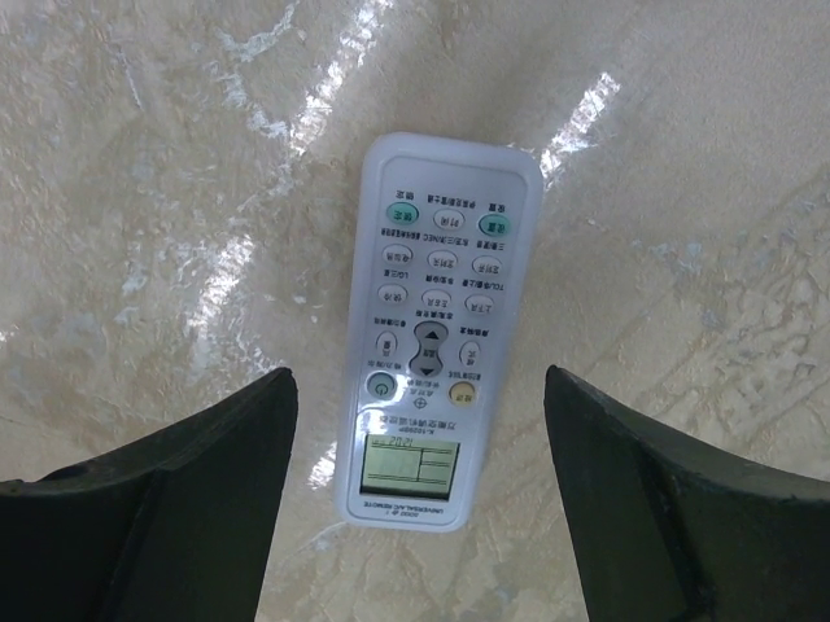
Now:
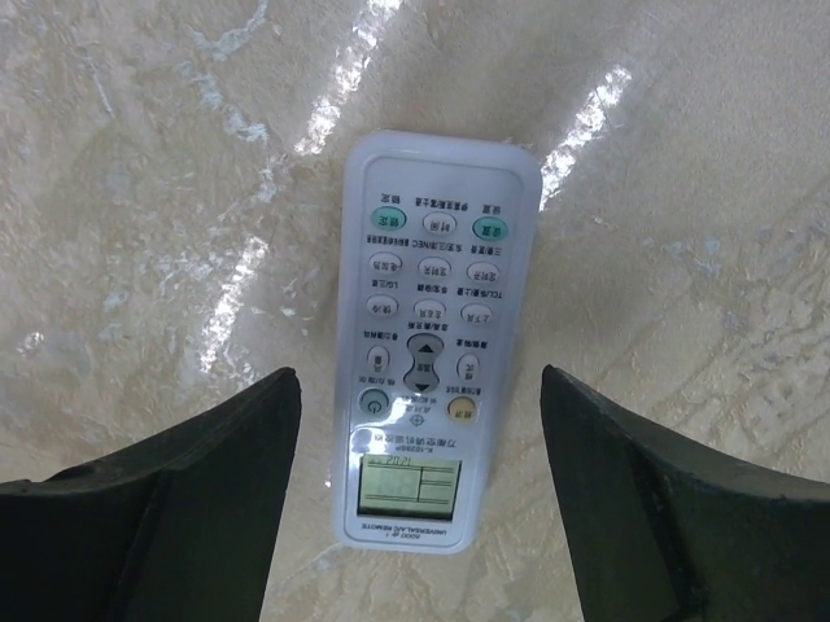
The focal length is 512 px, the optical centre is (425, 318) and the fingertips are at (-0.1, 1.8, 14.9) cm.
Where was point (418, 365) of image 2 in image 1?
[424, 350]
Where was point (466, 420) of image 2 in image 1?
[466, 403]
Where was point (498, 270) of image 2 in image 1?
[501, 263]
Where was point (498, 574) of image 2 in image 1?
[488, 555]
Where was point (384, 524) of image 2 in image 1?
[385, 502]
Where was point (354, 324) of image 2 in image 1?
[366, 311]
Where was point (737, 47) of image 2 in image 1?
[720, 68]
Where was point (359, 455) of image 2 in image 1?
[364, 436]
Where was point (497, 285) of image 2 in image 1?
[499, 278]
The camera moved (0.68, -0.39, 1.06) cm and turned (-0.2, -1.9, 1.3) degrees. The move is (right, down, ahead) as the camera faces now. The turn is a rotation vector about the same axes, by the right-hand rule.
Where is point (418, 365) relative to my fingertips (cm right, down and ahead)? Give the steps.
In image 1: (424, 350)
Lens distortion: small
Corrected for the turn = (424, 350) rotated by (0.2, 1.9, -1.3) degrees = (442, 348)
Shift in x = 442 - 418 = 24 px
Pixels from centre = 442 - 425 = 17 px
Depth = (focal length * move right - pixels from centre * move ahead) / shift = (512 * 0.68 - 17 * 1.06) / 24 = (348.16 - 18.02) / 24 = 330.14 / 24 = 13.8 cm
Right of the camera = (x - centre x) * depth / focal length = (418 - 425) * 13.8 / 512 = -0.2 cm
Down from the camera = (y - centre y) * depth / focal length = (365 - 318) * 13.8 / 512 = 1.3 cm
Offset = (right, down, depth) - fingertips = (-0.2, 1.3, 13.8) - (-0.1, 1.8, 14.9) = (-0.1, -0.5, -1.1) cm
Between the fingers? maybe
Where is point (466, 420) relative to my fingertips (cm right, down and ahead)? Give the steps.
In image 1: (466, 403)
Lens distortion: small
Corrected for the turn = (466, 403) rotated by (0.2, 1.9, -1.3) degrees = (485, 400)
Shift in y = 400 - 420 = -20 px
Pixels from centre = 400 - 318 = 82 px
Depth = (focal length * move down - pixels from centre * move ahead) / shift = (512 * (-0.39) - 82 * 1.06) / (-20) = (-199.68 - 86.92) / (-20) = -286.6 / (-20) = 14.3 cm
Right of the camera = (x - centre x) * depth / focal length = (466 - 425) * 14.3 / 512 = 1.1 cm
Down from the camera = (y - centre y) * depth / focal length = (420 - 318) * 14.3 / 512 = 2.8 cm
Offset = (right, down, depth) - fingertips = (1.1, 2.8, 14.3) - (-0.1, 1.8, 14.9) = (1.2, 1.0, -0.6) cm
Between the fingers? yes
